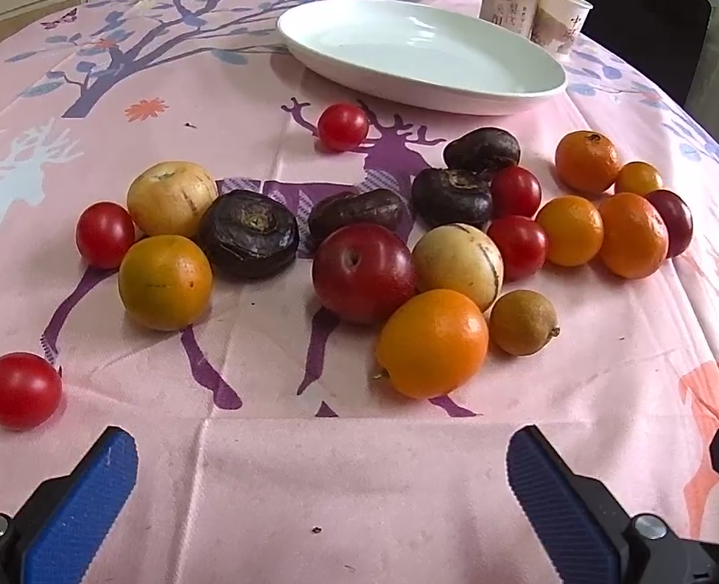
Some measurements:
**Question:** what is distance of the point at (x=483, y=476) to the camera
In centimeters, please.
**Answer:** about 14.4 cm

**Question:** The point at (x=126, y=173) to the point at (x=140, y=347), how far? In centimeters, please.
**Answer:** about 12.5 cm

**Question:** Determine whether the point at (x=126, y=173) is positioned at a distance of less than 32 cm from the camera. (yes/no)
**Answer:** yes

